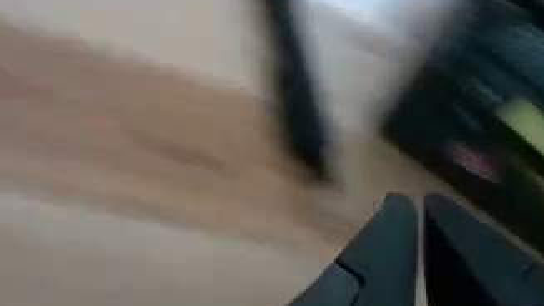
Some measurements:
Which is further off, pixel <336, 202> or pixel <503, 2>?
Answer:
pixel <503, 2>
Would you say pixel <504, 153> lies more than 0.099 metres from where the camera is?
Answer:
yes
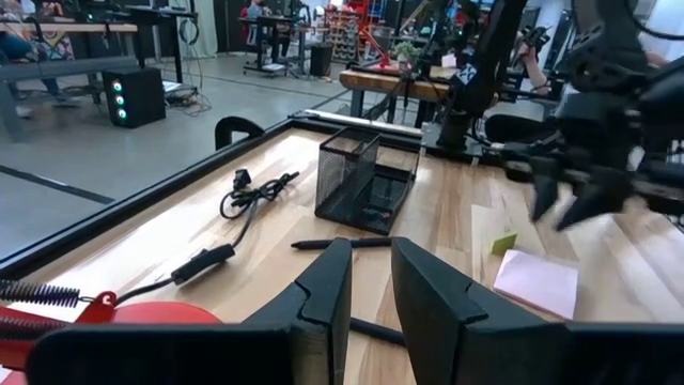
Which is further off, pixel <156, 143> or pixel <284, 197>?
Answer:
pixel <156, 143>
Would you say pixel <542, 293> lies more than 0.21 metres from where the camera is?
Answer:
yes
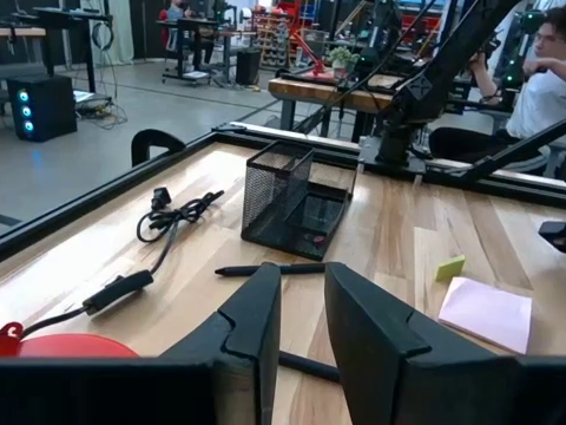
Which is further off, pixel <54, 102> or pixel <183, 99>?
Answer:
pixel <183, 99>
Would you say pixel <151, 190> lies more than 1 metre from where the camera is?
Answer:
no
